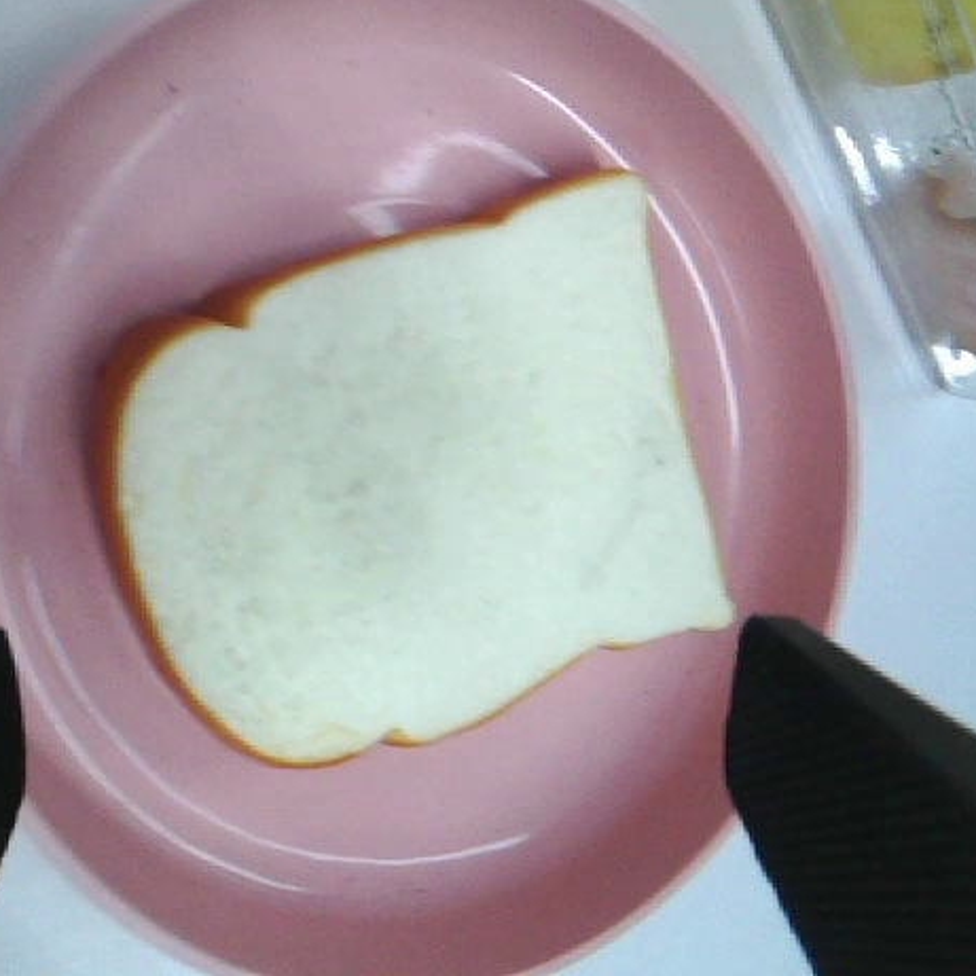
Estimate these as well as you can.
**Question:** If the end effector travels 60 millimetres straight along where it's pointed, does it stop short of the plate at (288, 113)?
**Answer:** Yes

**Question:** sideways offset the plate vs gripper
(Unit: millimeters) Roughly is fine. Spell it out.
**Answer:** Fifteen millimetres left

